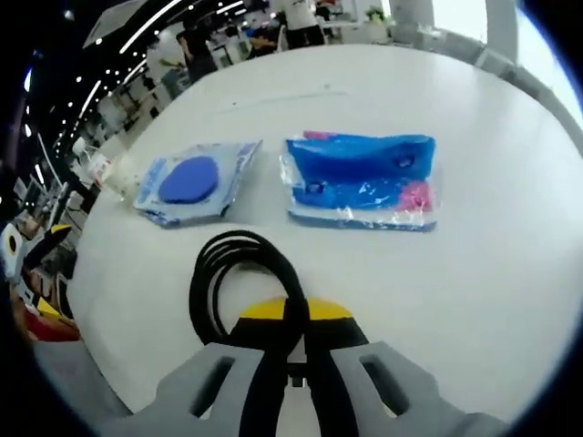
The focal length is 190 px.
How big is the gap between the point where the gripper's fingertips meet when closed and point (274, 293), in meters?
0.028

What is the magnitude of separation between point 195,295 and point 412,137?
0.225 metres

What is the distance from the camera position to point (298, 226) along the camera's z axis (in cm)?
16.3

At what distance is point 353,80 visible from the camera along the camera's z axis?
0.305 meters

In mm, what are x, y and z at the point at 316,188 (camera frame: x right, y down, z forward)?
(18, -23, 164)

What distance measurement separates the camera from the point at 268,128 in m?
0.257

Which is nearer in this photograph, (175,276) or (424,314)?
(424,314)

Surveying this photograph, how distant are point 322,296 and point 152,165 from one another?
0.323m

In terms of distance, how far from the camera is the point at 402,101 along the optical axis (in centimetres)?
23.7

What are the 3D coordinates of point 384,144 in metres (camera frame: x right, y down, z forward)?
(0.072, -0.057, 0.137)

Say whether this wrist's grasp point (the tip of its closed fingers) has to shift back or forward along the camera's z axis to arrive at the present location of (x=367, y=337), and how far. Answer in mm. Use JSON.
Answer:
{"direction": "back", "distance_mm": 23}

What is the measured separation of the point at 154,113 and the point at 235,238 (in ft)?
17.042

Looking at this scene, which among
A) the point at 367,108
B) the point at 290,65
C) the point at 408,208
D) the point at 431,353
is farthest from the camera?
the point at 290,65

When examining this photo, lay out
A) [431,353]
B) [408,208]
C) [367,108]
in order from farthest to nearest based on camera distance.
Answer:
1. [367,108]
2. [408,208]
3. [431,353]

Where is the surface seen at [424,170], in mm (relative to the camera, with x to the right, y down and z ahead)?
(112, -38, 136)

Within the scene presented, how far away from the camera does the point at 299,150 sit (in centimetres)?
15.9

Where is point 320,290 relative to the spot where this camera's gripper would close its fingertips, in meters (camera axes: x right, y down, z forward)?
(0.007, -0.001, 0.003)

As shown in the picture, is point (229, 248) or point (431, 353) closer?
point (431, 353)

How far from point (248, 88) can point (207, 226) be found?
0.389m

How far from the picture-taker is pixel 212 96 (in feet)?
1.494

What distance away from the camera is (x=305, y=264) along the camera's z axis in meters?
0.144

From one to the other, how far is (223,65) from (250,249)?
371.8 centimetres

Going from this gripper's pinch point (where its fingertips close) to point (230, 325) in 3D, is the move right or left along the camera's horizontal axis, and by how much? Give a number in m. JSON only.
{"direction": "left", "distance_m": 0.063}

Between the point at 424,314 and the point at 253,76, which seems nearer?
the point at 424,314

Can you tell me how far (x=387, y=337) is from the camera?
101 mm

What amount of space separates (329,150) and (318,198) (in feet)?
0.135

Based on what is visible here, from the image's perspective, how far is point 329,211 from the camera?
0.513 ft
